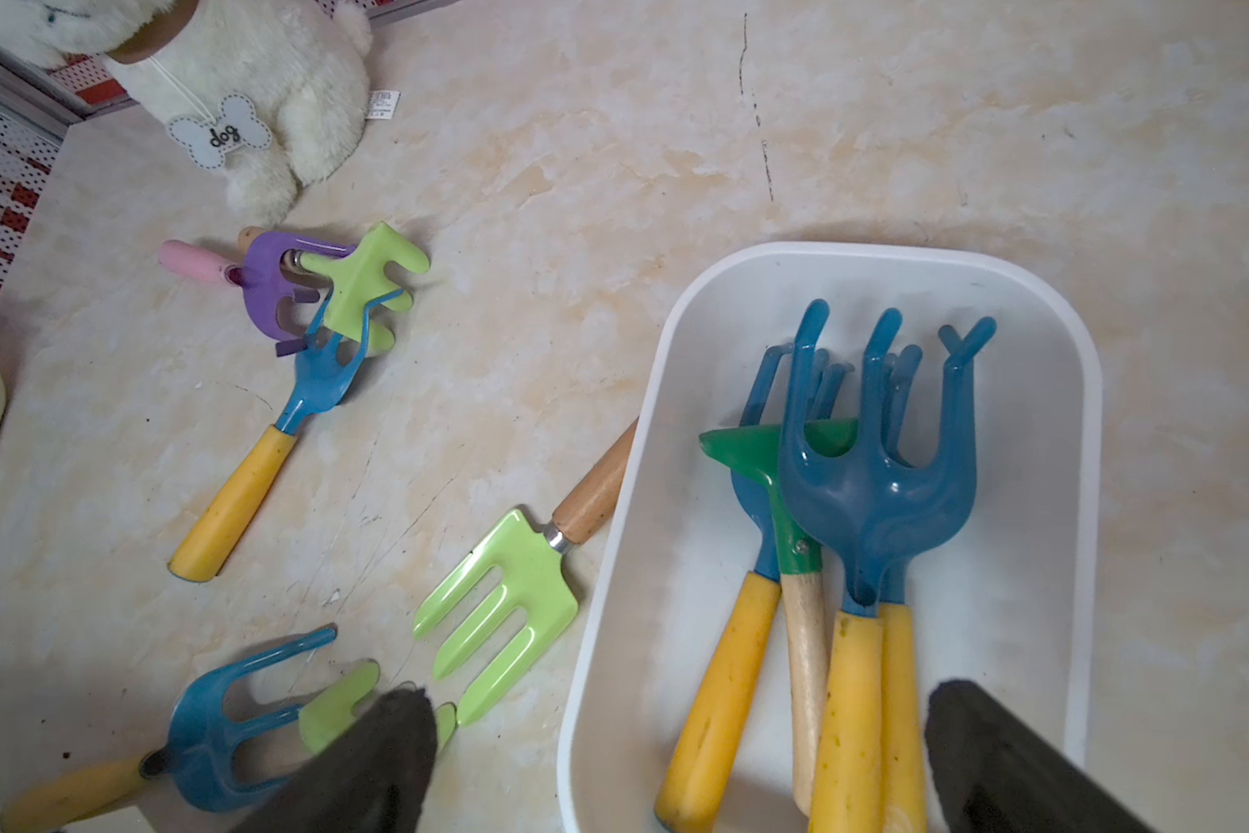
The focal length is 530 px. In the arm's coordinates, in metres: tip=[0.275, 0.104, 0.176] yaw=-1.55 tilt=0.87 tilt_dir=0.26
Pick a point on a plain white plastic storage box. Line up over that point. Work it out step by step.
Plain white plastic storage box: pixel (1000, 592)
Where the gripper would land: (774, 682)
Offset right in the picture: about 0.096 m
Offset up in the picture: about 0.033 m
Picture right, in the arm's axes = (cos(yaw), sin(yaw)) = (cos(-1.55), sin(-1.55)) = (0.021, -1.000)
Picture up, in the arm's axes = (-sin(yaw), cos(yaw)) = (1.000, 0.021)
Move = offset right * picture right + offset up * picture up = 0.096 * (0.021, -1.000) + 0.033 * (1.000, 0.021) = (0.035, -0.095) m
Goal = tip + move = (0.275, 0.104) + (0.035, -0.095) = (0.310, 0.009) m
Distance to move = sqrt(0.035^2 + (-0.095)^2) = 0.101 m
Already lined up (within 0.02 m)? 0.101 >= 0.02, so no
